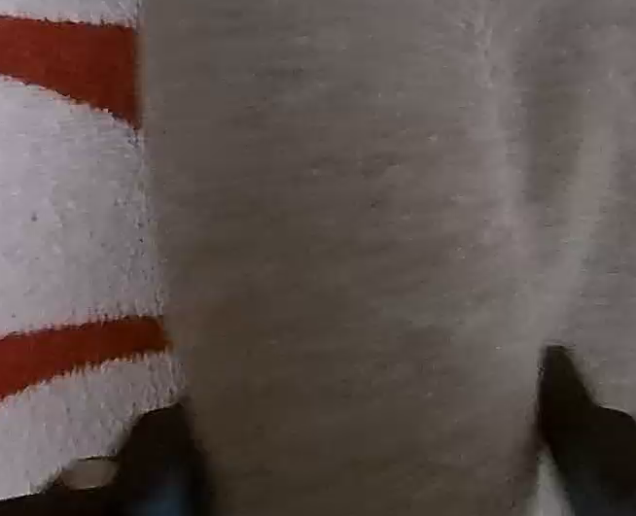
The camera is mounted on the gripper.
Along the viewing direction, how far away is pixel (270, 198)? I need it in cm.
about 10.1 cm
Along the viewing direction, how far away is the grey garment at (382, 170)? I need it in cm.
about 10.4 cm
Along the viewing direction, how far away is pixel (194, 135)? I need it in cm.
about 10.4 cm
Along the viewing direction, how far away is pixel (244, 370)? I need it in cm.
about 9.9 cm
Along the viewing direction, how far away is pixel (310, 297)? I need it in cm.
about 9.9 cm
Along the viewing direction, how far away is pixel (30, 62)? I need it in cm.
about 11.5 cm
